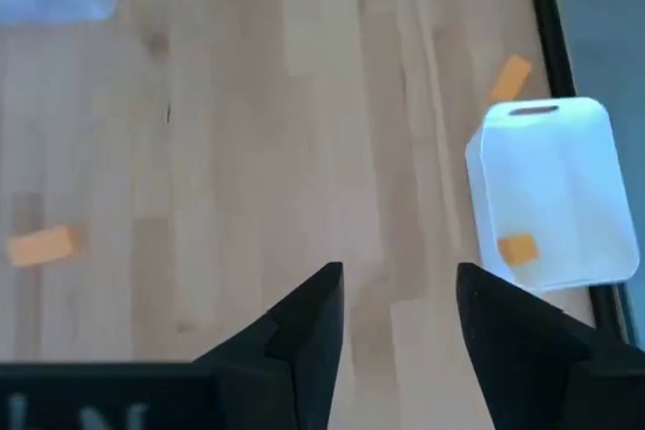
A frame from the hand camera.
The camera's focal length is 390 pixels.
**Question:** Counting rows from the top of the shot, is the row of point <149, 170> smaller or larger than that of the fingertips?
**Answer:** Smaller

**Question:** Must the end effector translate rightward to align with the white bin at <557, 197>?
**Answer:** Yes

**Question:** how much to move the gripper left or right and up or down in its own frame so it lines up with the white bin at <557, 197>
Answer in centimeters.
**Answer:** 23.7 to the right, 9.4 down

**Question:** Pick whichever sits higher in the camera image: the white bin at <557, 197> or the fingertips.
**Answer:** The white bin at <557, 197>

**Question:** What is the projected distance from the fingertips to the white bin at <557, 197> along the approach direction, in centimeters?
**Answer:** 36.5

